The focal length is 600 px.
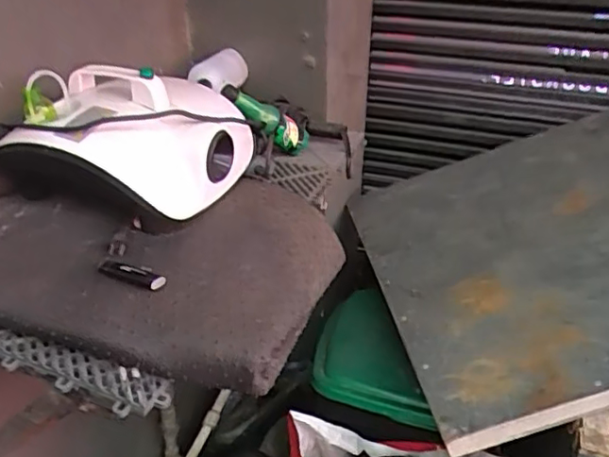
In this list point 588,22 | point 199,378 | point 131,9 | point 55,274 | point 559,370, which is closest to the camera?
point 199,378

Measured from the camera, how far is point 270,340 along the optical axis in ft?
2.053

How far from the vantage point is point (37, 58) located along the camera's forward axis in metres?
0.830

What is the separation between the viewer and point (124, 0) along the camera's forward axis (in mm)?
1041

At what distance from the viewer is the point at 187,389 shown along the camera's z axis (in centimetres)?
156.1

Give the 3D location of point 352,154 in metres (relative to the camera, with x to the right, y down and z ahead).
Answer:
(0.100, -0.155, 1.254)

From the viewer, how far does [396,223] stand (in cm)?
142.8

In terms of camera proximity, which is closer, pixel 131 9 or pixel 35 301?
pixel 35 301

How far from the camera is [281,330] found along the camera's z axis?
2.130ft

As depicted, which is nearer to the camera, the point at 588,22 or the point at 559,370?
the point at 559,370

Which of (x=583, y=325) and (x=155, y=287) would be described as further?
(x=583, y=325)

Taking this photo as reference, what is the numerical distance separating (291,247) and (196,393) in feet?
3.049

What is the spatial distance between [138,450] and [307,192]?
870mm

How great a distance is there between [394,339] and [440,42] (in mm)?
1013

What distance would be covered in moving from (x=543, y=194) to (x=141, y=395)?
1035mm

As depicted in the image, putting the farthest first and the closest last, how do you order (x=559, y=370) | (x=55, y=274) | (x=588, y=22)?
(x=588, y=22) → (x=559, y=370) → (x=55, y=274)

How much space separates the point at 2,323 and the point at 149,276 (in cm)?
16.8

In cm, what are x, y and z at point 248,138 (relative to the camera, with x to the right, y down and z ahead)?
(-8.4, -13.6, 90.6)

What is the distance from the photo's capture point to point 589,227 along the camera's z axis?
1068mm

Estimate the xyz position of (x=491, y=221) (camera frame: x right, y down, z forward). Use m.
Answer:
(0.368, -0.014, 1.188)

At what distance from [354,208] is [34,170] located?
86.3cm

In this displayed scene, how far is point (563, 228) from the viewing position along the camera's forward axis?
1.121 m

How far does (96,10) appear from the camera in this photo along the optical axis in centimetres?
103.1
